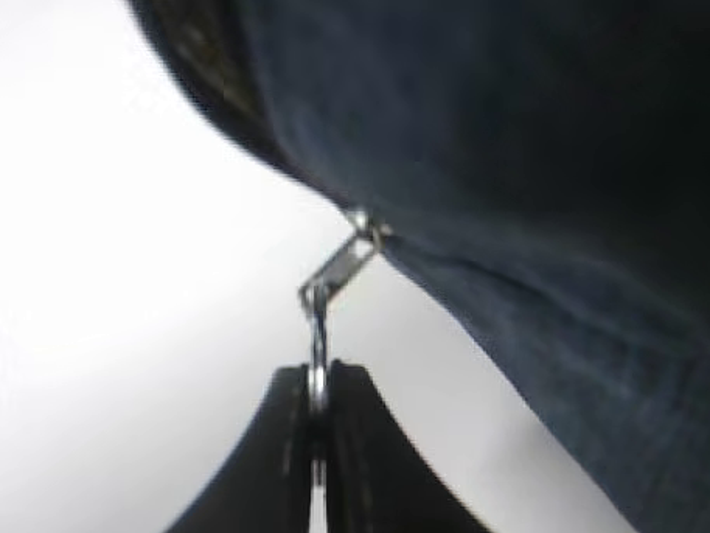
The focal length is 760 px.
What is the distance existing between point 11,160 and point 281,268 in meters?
0.15

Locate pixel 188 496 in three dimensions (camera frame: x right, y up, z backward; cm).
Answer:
(-4.8, -6.6, -22.0)

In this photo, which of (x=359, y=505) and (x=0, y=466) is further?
(x=0, y=466)

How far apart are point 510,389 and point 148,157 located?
0.539 ft

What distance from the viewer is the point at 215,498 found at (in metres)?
0.08

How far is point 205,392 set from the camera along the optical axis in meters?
0.23

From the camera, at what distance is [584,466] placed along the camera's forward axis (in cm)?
18.2

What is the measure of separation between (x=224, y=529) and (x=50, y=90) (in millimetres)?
294

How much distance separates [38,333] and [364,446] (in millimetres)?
210

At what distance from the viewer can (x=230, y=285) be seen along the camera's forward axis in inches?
9.73

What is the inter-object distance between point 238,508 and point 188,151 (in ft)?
0.72

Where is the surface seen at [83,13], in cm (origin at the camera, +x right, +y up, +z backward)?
(-12.2, 11.3, -33.8)

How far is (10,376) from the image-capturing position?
0.26m

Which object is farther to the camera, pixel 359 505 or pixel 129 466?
pixel 129 466

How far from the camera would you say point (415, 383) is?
0.21m

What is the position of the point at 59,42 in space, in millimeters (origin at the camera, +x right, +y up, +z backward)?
(-131, 100, -335)

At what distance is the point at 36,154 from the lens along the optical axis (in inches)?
12.23

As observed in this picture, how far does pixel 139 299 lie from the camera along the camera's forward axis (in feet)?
0.85

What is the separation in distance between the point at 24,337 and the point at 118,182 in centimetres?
6.6

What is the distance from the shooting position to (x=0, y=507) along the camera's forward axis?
240 millimetres

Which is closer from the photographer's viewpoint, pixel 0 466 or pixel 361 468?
pixel 361 468
